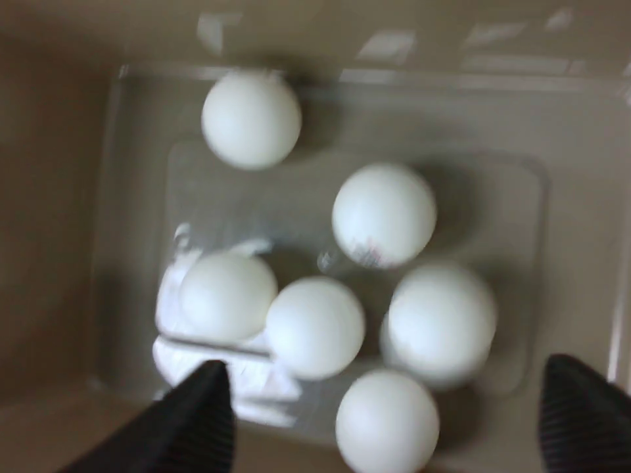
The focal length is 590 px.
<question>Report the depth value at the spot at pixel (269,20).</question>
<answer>I'd estimate 234 mm.</answer>
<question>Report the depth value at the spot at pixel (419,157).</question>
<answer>I'd estimate 255 mm.</answer>
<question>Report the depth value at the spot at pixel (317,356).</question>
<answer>I'd estimate 228 mm.</answer>
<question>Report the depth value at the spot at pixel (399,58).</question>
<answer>I'd estimate 248 mm.</answer>
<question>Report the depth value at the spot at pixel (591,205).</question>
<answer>I'd estimate 231 mm.</answer>
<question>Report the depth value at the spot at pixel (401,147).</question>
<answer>I'd estimate 257 mm.</answer>
